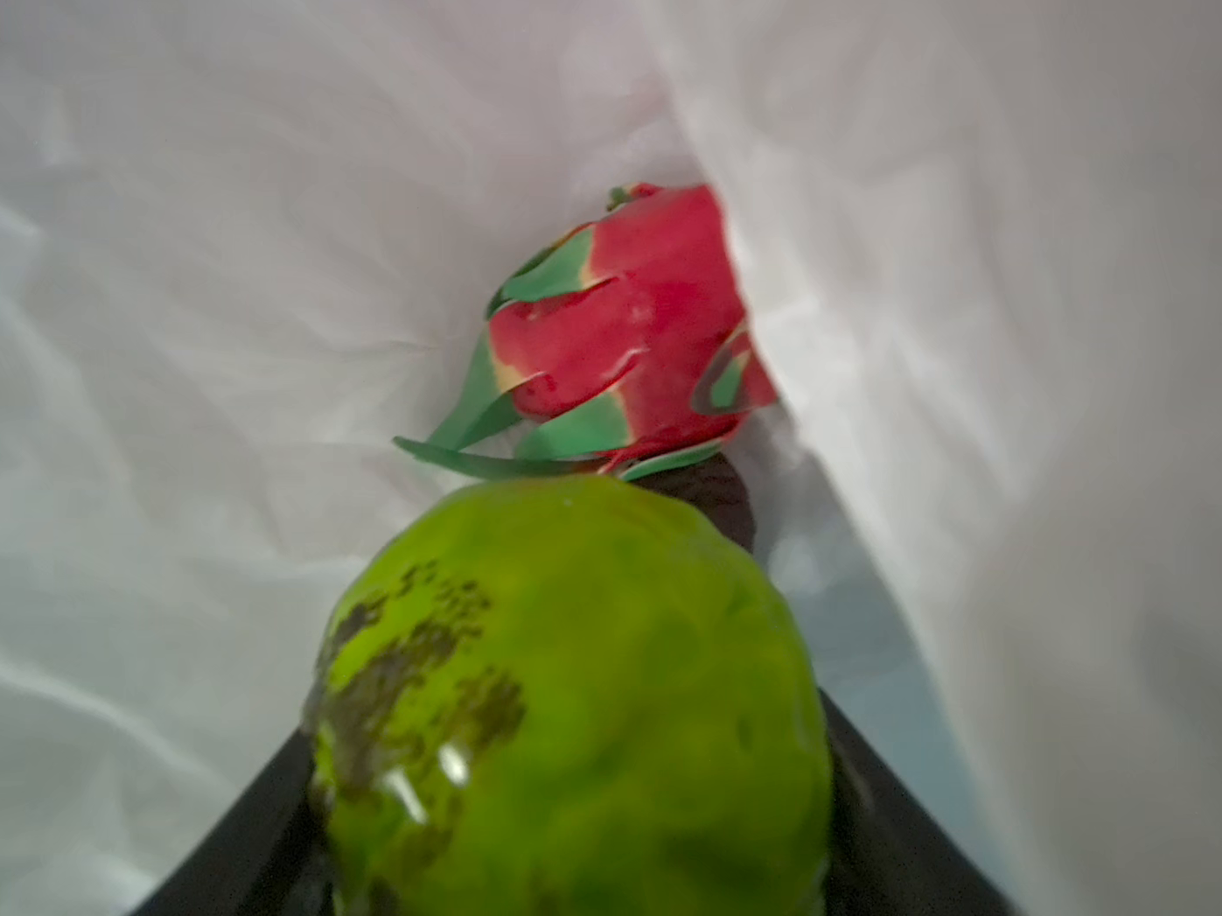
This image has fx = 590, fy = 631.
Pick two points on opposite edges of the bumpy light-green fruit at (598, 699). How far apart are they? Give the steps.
Physical size ≈ 6.4 cm
Opposite edges: (311, 699), (818, 699)
Size in the image = 818 − 311 = 507 px
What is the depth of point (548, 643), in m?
0.065
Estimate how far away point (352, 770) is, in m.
0.066
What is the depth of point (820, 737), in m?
0.077
